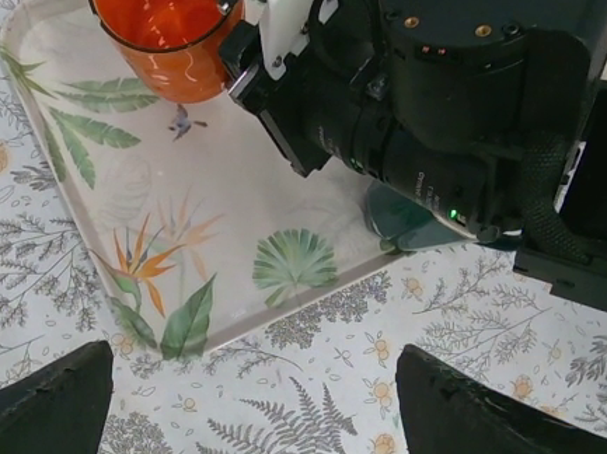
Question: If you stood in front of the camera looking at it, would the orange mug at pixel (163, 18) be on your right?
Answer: yes

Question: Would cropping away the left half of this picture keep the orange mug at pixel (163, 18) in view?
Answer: no

